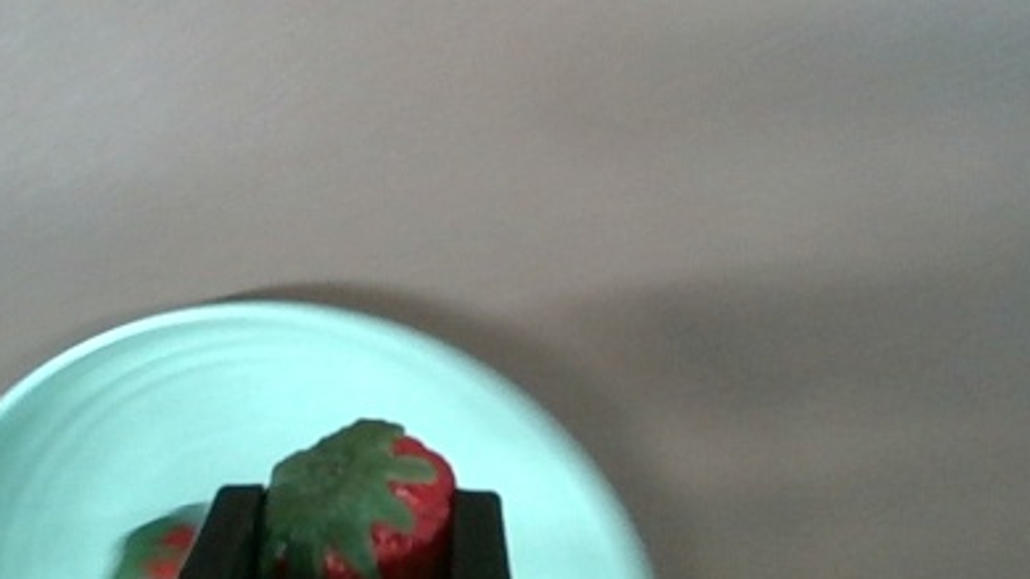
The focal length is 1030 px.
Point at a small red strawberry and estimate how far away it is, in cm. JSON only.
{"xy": [355, 551], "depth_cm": 14.3}
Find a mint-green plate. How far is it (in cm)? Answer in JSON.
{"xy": [175, 405], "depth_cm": 27.6}
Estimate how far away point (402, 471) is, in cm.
15.3
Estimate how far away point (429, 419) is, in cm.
26.8
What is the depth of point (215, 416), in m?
0.276
